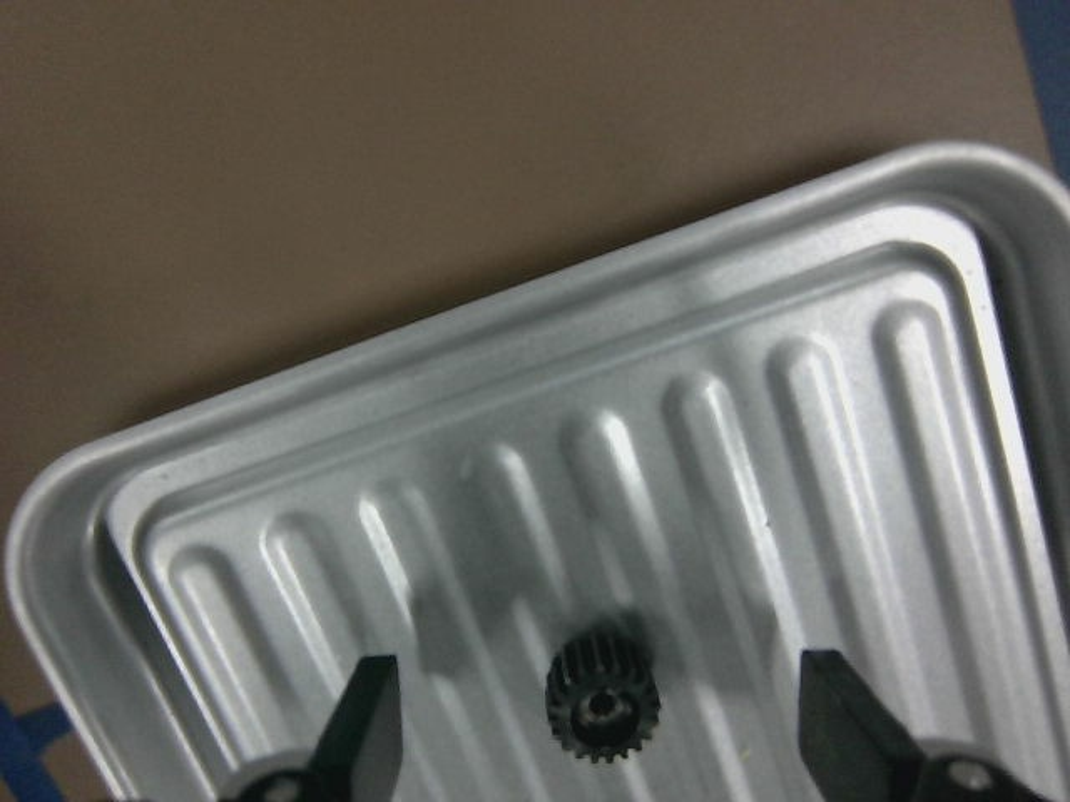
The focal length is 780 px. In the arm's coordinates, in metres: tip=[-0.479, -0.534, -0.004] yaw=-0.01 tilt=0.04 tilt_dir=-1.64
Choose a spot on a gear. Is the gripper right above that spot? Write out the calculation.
Gear: pixel (604, 702)
Going straight down, the gripper lands at: (595, 680)
Error right in the picture ≈ 0.001 m
Error up in the picture ≈ -0.001 m
Picture right, in the arm's axes = (cos(yaw), sin(yaw)) = (cos(-0.01), sin(-0.01)) = (1.000, -0.010)
Picture up, in the arm's axes = (-sin(yaw), cos(yaw)) = (0.010, 1.000)
Move = error right × picture right + error up × picture up = 0.001 × (1.000, -0.010) + (-0.001) × (0.010, 1.000) = (0.001, -0.001) m
New position = tip + move = (-0.479, -0.534) + (0.001, -0.001) = (-0.478, -0.535) m
Distance to move = √(0.001² + (-0.001)²) = 0.001 m
Lined up (within 0.02 m)? 0.001 < 0.02, so yes
